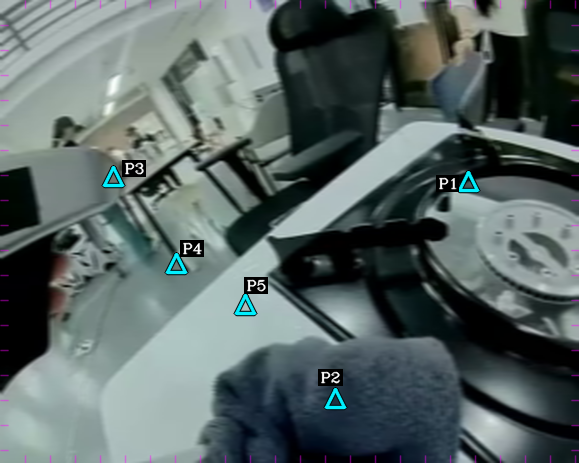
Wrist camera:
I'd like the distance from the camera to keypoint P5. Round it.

26 cm from the camera.

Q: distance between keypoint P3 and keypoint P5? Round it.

Roughly 19 cm.

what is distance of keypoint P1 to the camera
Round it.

Depth: 15 cm.

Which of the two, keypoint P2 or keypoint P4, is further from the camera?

Probably keypoint P4.

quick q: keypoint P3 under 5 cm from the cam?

No.

